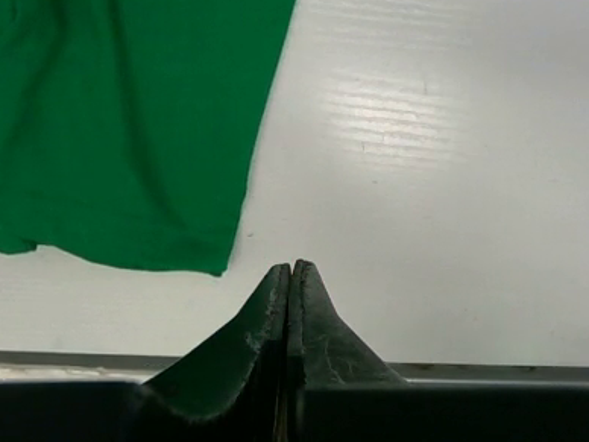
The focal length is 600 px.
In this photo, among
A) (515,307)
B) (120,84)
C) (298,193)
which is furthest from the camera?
(515,307)

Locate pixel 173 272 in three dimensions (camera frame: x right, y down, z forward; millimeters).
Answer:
(-62, 26, 312)

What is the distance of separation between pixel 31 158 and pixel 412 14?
182 millimetres

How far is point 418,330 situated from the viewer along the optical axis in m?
0.345

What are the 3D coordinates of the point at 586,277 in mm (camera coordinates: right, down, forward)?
(169, 32, 340)

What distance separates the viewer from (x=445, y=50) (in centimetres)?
27.4

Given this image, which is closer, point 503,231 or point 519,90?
point 519,90

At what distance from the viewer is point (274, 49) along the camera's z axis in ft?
0.869

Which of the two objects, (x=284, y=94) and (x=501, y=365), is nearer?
(x=284, y=94)

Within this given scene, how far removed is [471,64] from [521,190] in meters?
0.076

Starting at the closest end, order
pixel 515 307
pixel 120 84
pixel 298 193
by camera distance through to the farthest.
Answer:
pixel 120 84, pixel 298 193, pixel 515 307

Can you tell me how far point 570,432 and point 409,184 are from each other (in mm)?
276

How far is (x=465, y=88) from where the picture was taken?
11.13 inches

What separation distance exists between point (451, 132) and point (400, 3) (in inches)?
2.69

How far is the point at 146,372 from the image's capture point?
0.338 m

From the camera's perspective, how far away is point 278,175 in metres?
0.294

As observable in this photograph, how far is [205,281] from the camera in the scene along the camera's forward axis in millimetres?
317

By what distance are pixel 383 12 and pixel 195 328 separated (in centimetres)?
18.9

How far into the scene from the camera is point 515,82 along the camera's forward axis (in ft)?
0.932

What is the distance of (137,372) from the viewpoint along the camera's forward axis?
338 millimetres

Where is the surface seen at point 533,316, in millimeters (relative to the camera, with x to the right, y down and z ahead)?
(141, 56, 349)

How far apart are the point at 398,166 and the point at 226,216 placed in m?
0.089

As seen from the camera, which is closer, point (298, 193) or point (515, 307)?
point (298, 193)
